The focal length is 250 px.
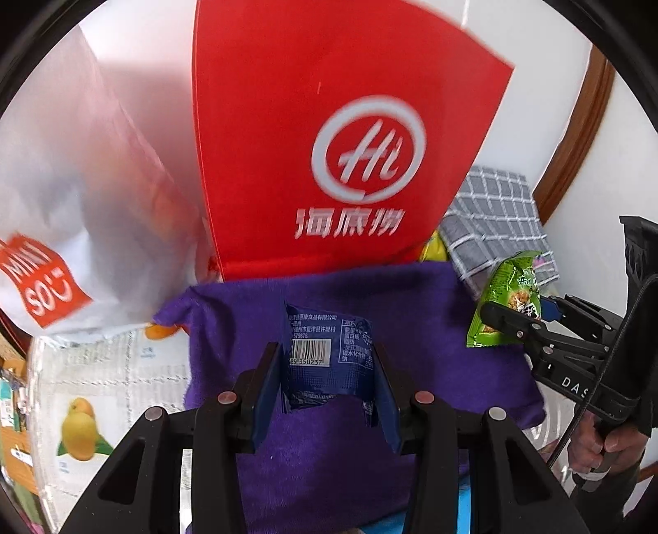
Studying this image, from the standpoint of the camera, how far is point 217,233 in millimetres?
177

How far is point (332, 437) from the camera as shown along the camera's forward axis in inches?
7.01

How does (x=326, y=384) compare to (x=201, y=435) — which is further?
(x=326, y=384)

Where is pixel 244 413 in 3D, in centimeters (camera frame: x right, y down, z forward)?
(-2.4, 3.9, 6.8)

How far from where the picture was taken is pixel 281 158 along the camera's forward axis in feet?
0.465

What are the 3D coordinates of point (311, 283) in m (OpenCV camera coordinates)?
(-0.012, -0.002, 0.234)

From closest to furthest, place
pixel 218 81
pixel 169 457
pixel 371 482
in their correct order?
pixel 169 457 < pixel 218 81 < pixel 371 482

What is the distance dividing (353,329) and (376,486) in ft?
0.495

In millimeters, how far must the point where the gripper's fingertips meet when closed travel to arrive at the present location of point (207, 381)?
102

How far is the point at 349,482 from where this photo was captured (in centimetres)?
15.4

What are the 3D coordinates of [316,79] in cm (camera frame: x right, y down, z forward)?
(-0.4, -11.1, 10.2)

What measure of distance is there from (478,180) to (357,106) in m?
0.323

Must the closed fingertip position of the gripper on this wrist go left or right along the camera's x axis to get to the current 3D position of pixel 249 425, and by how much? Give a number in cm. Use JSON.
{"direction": "left", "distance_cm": 2.2}

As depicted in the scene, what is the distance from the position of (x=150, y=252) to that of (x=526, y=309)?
287mm

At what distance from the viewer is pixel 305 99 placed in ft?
0.368

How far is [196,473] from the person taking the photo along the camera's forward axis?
0.042 metres

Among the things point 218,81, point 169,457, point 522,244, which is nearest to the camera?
point 169,457

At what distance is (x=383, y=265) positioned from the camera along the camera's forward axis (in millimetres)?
259

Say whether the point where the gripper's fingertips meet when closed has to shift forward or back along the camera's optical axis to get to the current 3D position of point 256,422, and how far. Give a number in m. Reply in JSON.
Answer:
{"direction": "back", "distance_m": 0.063}

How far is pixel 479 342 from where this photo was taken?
166 millimetres

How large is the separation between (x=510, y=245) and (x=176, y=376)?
17.79 inches

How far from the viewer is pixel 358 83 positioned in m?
0.109

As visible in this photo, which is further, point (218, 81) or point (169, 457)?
point (218, 81)

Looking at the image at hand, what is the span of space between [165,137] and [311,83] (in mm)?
180

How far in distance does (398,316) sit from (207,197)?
21.4 cm

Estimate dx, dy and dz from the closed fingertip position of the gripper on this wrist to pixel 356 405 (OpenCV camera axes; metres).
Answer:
(0.028, 0.068, 0.068)

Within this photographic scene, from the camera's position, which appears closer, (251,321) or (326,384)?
(326,384)
